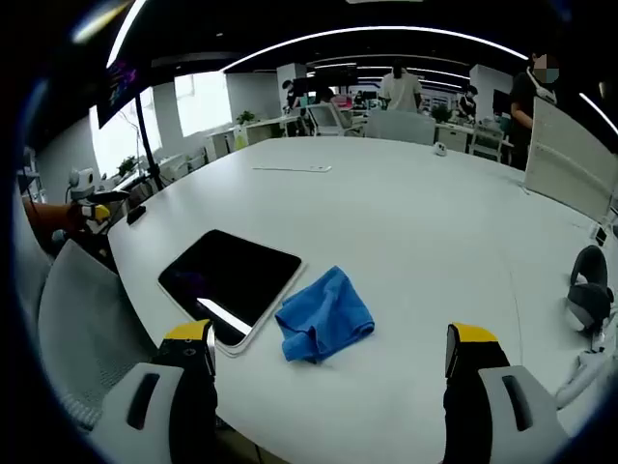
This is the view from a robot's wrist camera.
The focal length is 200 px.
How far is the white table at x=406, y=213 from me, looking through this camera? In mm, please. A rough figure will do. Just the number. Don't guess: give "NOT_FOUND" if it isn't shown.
366
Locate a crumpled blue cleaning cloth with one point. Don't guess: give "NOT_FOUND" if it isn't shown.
x=324, y=314
